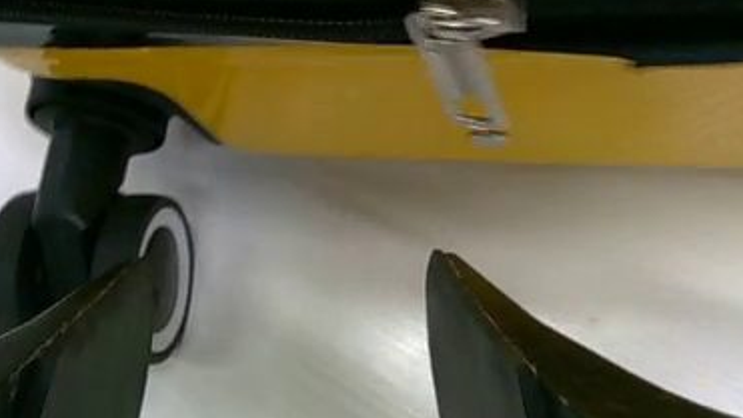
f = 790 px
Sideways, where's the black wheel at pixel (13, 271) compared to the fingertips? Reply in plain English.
I need to move sideways to line up with the black wheel at pixel (13, 271), and the move is 0.078 m left.
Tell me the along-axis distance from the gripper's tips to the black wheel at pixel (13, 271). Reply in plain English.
The approach-axis offset between the TCP and the black wheel at pixel (13, 271) is 0.040 m.
